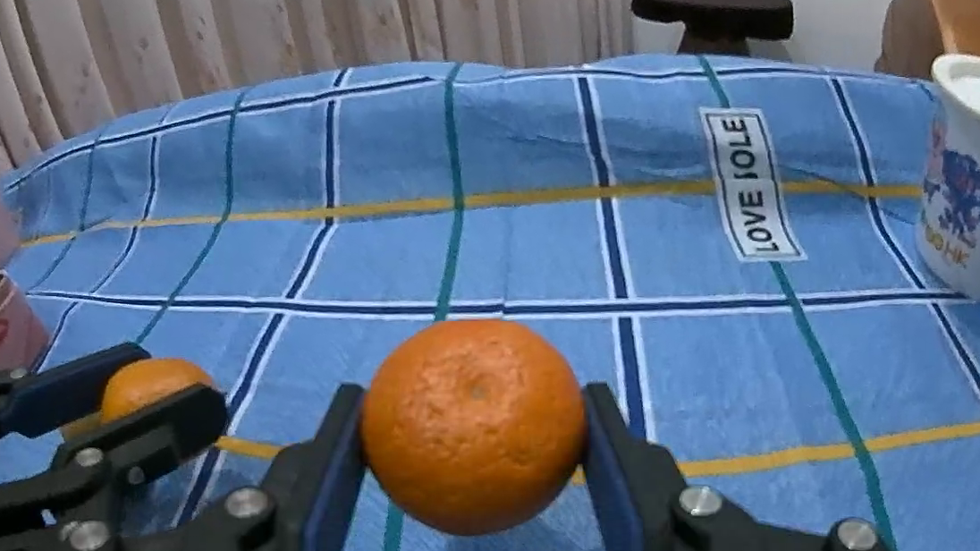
Q1. Is the blue checked cloth at (269, 235)'s pixel x-coordinate less than half the image width?
A1. yes

Q2. Trimming one side off the image so that the part of the blue checked cloth at (269, 235) is cut out, which side goes, the left or right?
A2. left

